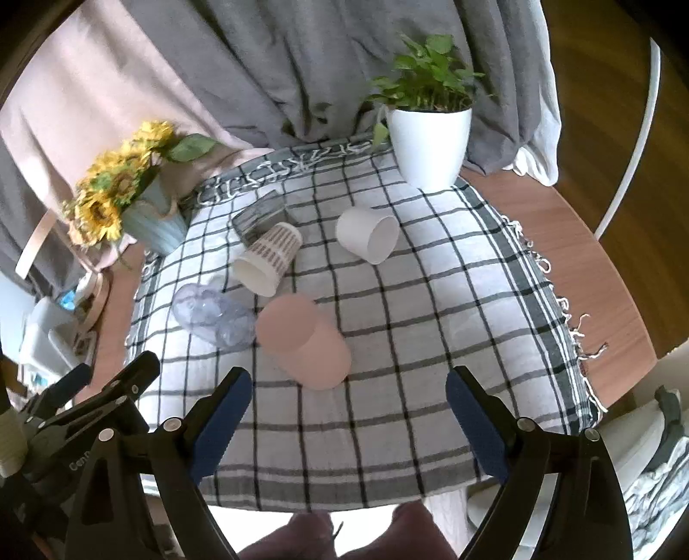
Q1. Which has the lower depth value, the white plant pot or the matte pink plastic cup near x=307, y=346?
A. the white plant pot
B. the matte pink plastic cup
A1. B

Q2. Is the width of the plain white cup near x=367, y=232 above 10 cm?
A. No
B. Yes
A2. A

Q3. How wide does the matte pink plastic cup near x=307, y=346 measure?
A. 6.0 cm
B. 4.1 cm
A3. A

